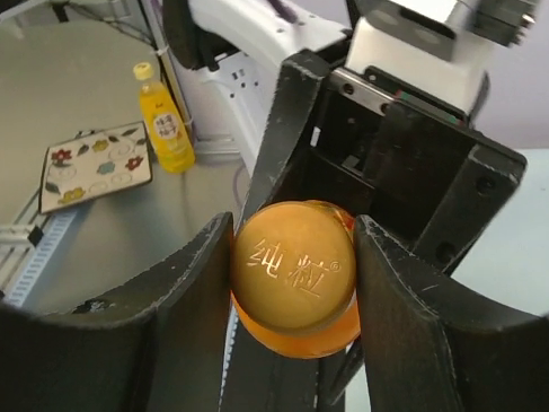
Question: Dragging the bottle at x=161, y=116 to the right in the image: toward the centre or away from the centre?
Answer: toward the centre

Question: Dragging both straight at the camera, does the cap at x=294, y=259 reach it before the bottle at x=161, y=116?
Answer: yes

Question: Someone ordered these by distance from the lens, farthest first: the bottle at x=161, y=116, then the cap at x=294, y=259. Is that wrong or correct?
Answer: correct

Question: A sideways reach starts at the cap at x=294, y=259 and ends at the bottle at x=161, y=116. Which image direction is that, right or left?
Answer: left

